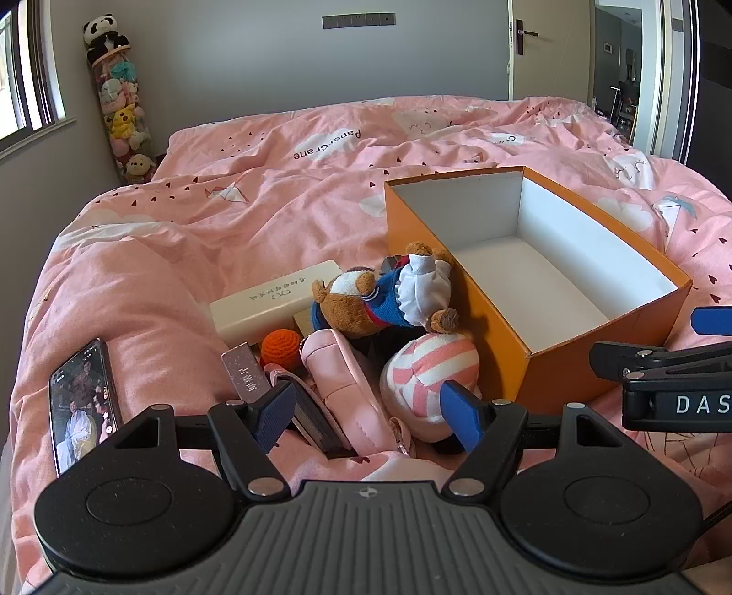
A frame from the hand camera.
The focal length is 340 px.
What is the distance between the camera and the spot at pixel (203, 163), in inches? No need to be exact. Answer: ~34 inches
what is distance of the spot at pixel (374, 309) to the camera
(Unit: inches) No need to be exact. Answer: ~10 inches
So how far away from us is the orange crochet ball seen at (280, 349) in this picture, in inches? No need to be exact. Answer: ~12 inches
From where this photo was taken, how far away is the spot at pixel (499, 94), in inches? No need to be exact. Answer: ~71 inches
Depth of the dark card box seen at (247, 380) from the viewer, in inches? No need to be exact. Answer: ~9 inches
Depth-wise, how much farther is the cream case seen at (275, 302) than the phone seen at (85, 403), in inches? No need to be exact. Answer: ~7 inches
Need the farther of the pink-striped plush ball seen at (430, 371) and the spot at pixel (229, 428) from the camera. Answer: The pink-striped plush ball seen at (430, 371)
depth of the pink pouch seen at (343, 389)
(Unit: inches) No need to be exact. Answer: ~9 inches
